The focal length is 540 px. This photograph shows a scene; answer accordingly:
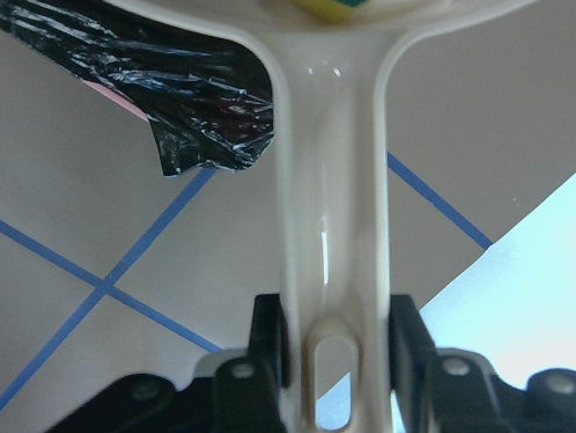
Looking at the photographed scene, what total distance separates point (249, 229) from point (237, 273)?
0.144 feet

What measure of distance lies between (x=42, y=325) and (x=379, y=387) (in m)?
0.396

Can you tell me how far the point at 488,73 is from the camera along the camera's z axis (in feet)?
1.332

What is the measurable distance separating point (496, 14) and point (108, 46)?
19.6cm

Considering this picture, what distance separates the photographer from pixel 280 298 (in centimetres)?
15.7

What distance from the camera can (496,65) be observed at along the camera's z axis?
1.324ft

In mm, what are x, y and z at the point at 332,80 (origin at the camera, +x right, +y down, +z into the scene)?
(13, -39, 153)

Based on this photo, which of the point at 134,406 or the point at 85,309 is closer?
the point at 134,406

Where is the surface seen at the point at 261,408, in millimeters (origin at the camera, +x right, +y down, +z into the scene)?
(-5, 34, 96)

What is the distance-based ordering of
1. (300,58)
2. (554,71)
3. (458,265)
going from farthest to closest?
(458,265) > (554,71) > (300,58)

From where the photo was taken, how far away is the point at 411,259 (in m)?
0.478

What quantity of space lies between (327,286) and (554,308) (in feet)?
4.878

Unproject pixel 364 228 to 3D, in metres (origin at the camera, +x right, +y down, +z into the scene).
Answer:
(0.022, 0.003, 0.155)

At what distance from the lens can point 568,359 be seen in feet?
5.093

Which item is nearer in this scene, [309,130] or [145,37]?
[309,130]

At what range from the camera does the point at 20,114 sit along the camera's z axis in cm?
38.3

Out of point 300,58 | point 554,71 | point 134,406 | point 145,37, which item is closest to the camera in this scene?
point 134,406

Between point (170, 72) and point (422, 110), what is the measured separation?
211 millimetres

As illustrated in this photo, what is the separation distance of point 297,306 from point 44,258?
0.347 meters

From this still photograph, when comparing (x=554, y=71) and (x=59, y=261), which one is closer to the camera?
(x=554, y=71)

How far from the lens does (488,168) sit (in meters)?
0.444

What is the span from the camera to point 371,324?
154 mm

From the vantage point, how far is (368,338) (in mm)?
154
